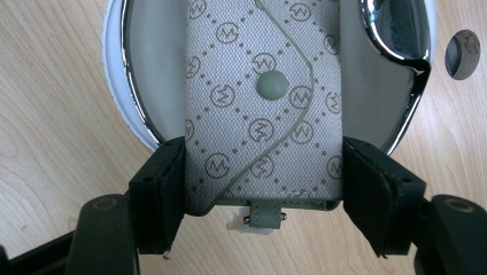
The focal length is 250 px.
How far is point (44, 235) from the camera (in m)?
0.167
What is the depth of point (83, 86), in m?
0.160
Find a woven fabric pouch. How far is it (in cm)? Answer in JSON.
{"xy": [261, 103], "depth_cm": 8.2}
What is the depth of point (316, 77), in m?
0.082
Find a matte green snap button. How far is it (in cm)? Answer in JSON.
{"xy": [272, 85], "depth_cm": 8.2}
